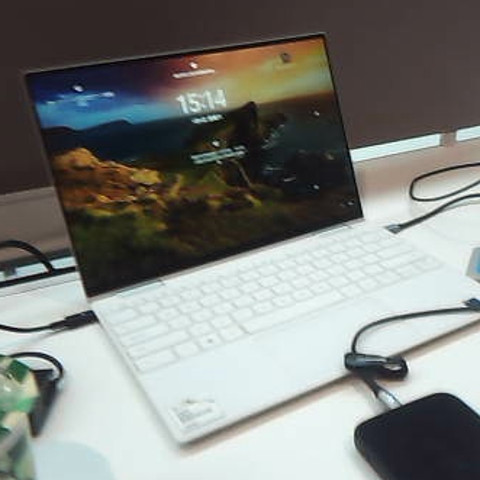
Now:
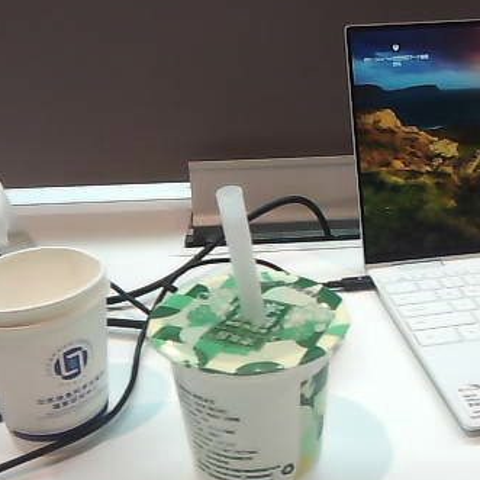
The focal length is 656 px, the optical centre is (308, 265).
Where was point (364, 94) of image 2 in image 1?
[55, 137]
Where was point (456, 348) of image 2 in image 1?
[172, 369]
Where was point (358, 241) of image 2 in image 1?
[79, 275]
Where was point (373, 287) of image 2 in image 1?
[96, 321]
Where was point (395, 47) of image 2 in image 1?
[77, 88]
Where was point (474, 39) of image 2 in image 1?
[154, 74]
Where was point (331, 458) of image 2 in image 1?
out of view
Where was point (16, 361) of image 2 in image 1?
out of view
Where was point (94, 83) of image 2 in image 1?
out of view
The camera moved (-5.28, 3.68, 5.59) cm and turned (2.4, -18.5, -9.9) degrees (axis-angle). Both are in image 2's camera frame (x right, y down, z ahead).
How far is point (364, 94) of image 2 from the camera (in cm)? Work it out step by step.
In image 1: (55, 137)
Lens distortion: small
Corrected for the turn = (55, 137) rotated by (-2.4, 18.5, 9.9) degrees = (300, 151)
Parallax in x = 300 - 364 = -64 px
Pixels from centre = 300 - 308 = -8 px
Depth = (focal length * move right - pixels from centre * move ahead) / parallax = (656 * (-5.28) - (-8) * 5.59) / (-64) = (-3463.68 - (-44.72)) / (-64) = -3418.96 / (-64) = 53.4 cm
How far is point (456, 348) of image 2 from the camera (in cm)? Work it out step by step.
In image 1: (172, 369)
Lens distortion: small
Corrected for the turn = (172, 369) rotated by (-2.4, 18.5, 9.9) degrees = (367, 389)
Parallax in x = 367 - 456 = -89 px
Pixels from centre = 367 - 308 = 59 px
Depth = (focal length * move right - pixels from centre * move ahead) / parallax = (656 * (-5.28) - 59 * 5.59) / (-89) = (-3463.68 - 329.81) / (-89) = -3793.49 / (-89) = 42.6 cm
